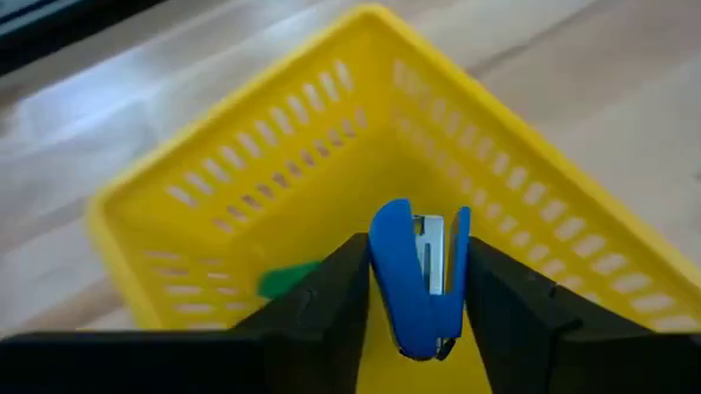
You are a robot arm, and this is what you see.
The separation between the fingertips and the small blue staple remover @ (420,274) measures 1.7 cm.
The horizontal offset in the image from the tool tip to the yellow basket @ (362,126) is 1.8 cm left.
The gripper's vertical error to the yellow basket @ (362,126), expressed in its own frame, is 2.1 cm up.
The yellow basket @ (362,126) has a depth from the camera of 17.2 cm.
